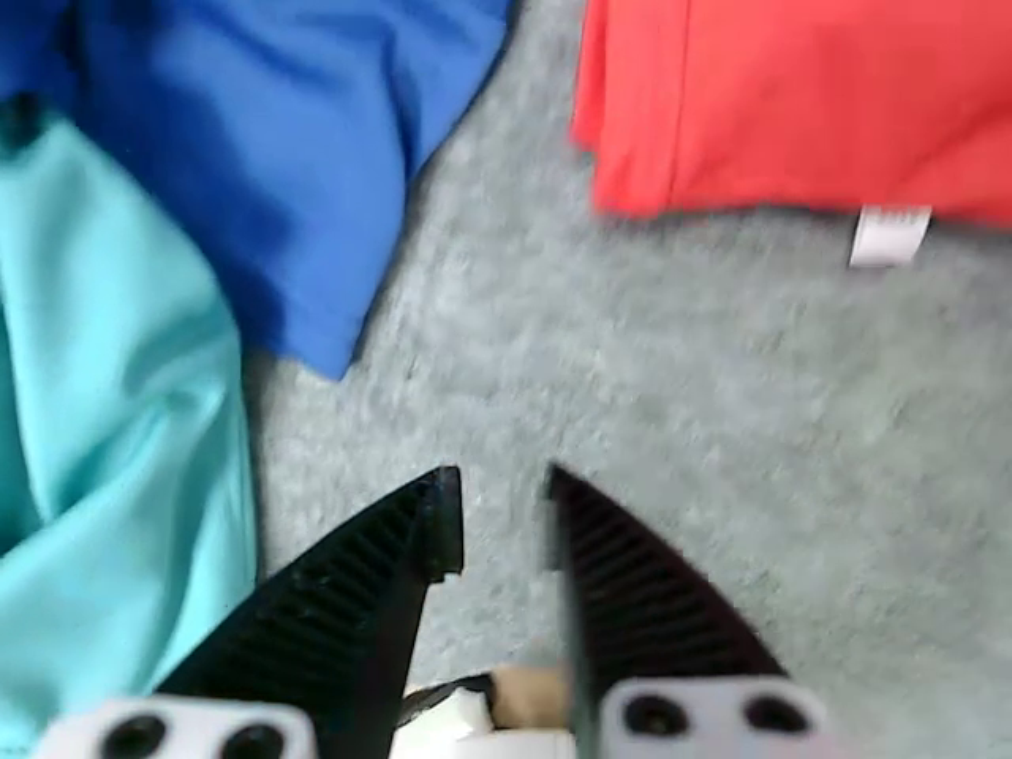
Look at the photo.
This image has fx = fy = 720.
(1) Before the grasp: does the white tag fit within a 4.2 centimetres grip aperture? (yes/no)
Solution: yes
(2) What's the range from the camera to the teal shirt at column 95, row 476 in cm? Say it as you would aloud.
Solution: sixteen centimetres
